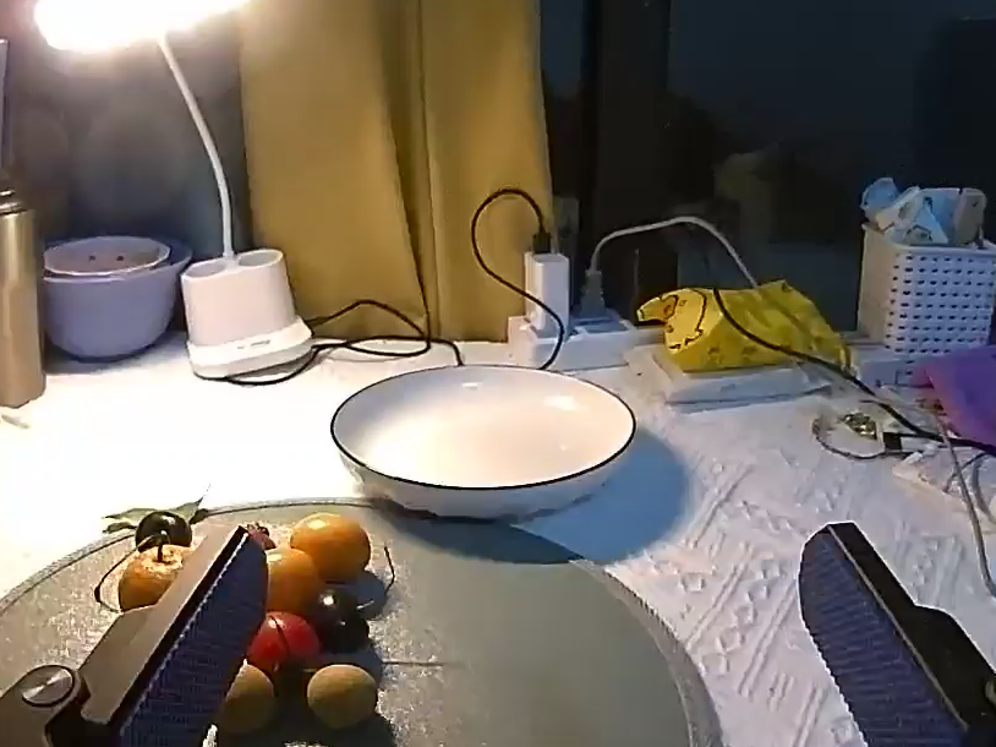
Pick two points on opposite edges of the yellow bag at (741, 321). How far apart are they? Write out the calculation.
Physical span ≈ 5.9 cm
Edges: (740, 289), (744, 367)
Apparent span = √((744 − 740)² + (367 − 289)²) = 78 px
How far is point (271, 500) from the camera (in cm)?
39.3
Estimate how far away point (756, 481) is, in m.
0.42
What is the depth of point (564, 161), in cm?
67.2
